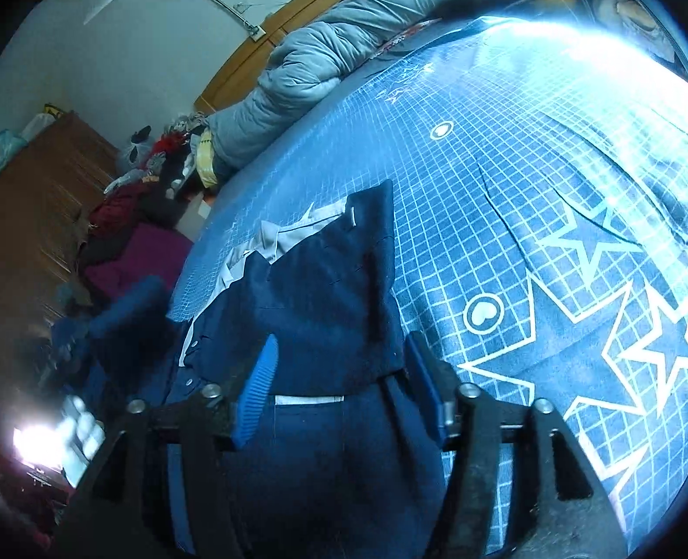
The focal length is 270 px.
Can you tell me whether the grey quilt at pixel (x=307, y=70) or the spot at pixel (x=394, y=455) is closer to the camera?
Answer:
spot at pixel (x=394, y=455)
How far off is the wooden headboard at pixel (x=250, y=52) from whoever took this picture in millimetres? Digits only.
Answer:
1120
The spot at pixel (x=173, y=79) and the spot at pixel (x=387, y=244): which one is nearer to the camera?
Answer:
spot at pixel (x=387, y=244)
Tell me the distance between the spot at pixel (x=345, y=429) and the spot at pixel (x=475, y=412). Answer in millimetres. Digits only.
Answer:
123
